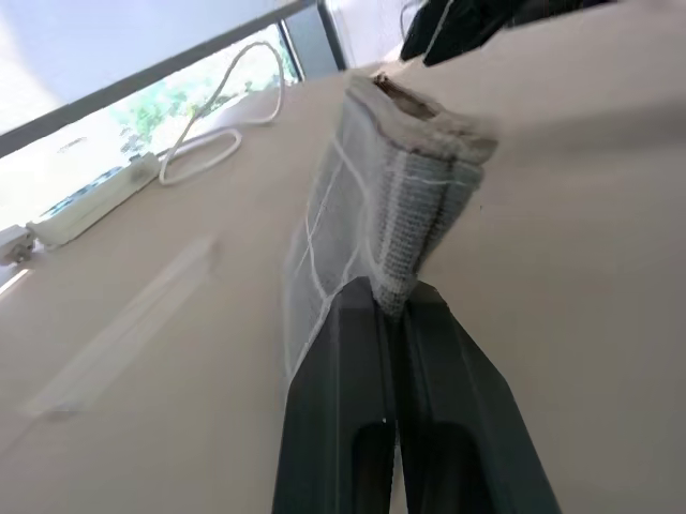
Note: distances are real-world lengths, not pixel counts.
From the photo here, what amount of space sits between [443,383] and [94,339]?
0.981 ft

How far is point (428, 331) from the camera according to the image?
69 mm

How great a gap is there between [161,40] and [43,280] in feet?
2.482

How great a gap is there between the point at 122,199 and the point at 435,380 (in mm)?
569

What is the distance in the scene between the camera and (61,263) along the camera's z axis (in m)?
0.442

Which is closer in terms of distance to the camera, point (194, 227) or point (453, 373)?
point (453, 373)

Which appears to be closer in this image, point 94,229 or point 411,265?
point 411,265

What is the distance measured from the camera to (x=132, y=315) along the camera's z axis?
30.2cm

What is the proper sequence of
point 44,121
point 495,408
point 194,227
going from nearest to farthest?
point 495,408, point 194,227, point 44,121

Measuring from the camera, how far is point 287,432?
0.060 metres

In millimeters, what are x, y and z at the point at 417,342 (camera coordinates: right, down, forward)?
(11, 14, 68)

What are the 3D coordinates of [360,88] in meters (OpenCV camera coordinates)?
(0.004, -0.052, 0.130)

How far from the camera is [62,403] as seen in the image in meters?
0.246

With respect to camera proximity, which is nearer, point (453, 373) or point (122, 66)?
point (453, 373)

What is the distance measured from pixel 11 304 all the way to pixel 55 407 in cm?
21.7

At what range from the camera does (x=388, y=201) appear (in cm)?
7.1

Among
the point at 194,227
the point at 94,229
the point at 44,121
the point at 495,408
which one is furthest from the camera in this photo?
the point at 44,121

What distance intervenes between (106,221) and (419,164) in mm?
536

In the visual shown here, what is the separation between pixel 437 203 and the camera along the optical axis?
0.222 feet

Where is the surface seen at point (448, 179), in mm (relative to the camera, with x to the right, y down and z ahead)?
(16, -12, 66)

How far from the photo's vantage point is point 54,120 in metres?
0.742

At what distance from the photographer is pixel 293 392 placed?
0.065m
